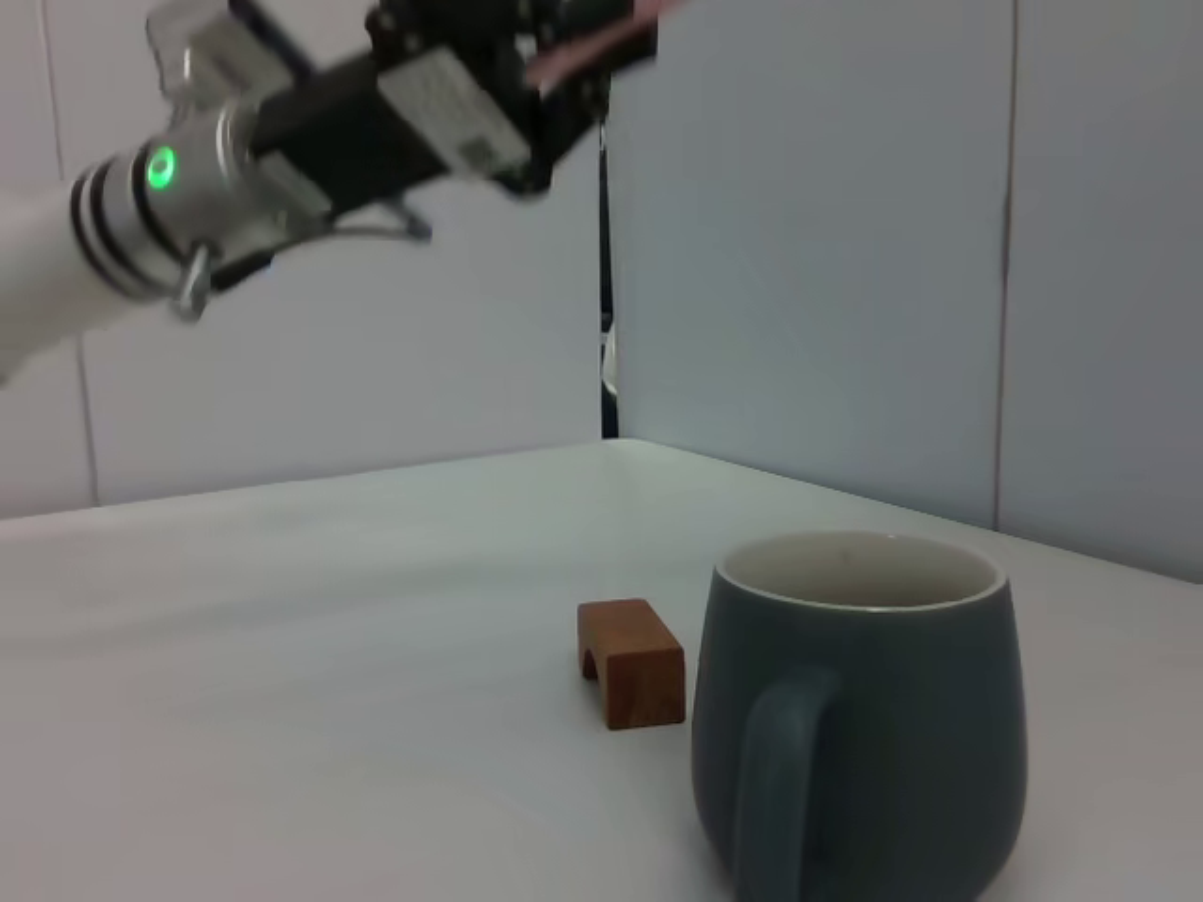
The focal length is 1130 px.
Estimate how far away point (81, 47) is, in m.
0.77
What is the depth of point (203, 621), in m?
0.56
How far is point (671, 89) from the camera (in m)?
0.90
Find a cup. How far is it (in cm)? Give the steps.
Location: (865, 731)
Opposite edges: (692, 715), (1025, 715)
Span in pixels = 1025 - 692 = 333 px
Actual span ≈ 8.6 cm
Distance from the camera = focal length · actual span / span in pixels = 1130 · 8.6 / 333 = 29.2 cm
